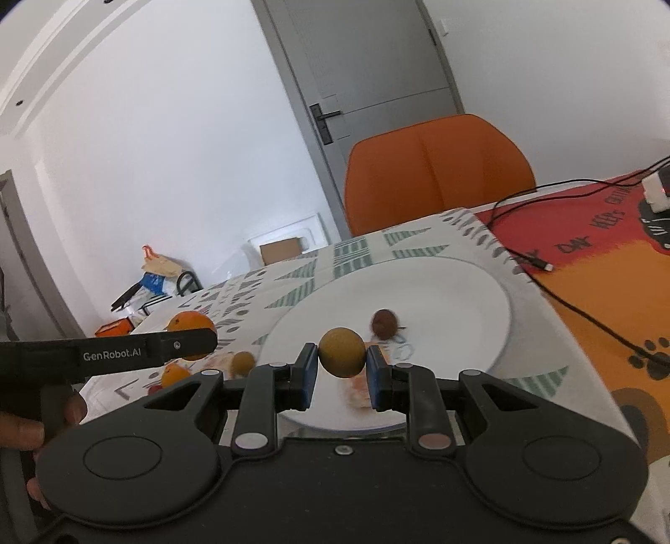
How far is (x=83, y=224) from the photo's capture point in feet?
5.86

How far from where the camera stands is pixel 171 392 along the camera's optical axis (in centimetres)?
7.4

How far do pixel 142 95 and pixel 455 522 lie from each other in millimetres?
2245

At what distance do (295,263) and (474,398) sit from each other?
0.49 meters

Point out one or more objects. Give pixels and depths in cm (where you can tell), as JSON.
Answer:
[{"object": "small yellow-brown round fruit", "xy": [342, 352], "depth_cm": 12.8}, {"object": "black cable", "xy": [586, 314]}]

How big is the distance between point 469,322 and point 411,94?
1.61m

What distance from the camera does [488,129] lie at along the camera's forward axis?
2.198 feet

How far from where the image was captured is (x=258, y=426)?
61 mm

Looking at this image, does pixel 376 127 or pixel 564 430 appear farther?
pixel 376 127

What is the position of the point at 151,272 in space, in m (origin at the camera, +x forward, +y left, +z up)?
(1.780, 1.264, 0.031)

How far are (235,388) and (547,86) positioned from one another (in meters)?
1.10

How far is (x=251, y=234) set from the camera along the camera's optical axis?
6.012ft

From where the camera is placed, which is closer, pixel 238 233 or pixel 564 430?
pixel 564 430

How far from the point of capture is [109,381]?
37.7cm

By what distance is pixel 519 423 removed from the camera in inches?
2.24

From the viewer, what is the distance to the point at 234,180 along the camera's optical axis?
1.69 metres

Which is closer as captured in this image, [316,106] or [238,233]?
[316,106]

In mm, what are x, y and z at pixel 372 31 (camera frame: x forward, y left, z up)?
(1303, -154, 1329)
